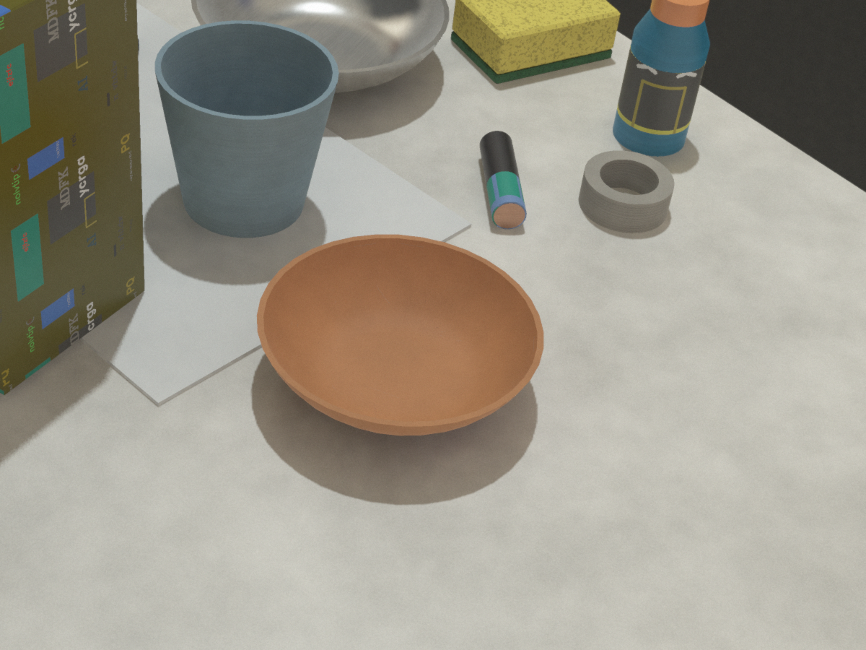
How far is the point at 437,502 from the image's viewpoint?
651mm

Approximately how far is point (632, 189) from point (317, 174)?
0.173 m

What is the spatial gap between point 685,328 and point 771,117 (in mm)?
1652

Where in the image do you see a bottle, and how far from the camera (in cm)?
(662, 77), 83.2 cm

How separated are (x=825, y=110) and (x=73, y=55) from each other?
191.9cm

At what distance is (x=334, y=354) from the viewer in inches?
27.76

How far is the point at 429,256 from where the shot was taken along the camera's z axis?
730 millimetres

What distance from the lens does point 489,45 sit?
89.8 cm

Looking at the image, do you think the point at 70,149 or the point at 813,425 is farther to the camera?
the point at 813,425

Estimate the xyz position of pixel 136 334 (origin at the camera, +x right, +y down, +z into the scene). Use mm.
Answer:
(-138, 4, 708)

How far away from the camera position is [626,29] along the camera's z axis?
2.482 m

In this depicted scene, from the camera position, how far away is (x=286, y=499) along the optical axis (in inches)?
25.35

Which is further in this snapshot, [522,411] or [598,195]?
[598,195]

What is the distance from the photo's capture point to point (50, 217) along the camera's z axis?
0.641 meters

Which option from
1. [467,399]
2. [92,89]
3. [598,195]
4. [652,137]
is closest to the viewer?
[92,89]

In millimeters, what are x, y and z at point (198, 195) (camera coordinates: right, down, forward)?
(-116, -64, 755)

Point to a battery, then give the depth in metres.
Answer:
[502, 180], 0.802 metres

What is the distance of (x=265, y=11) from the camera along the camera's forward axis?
92.1 cm

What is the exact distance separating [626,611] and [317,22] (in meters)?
0.456
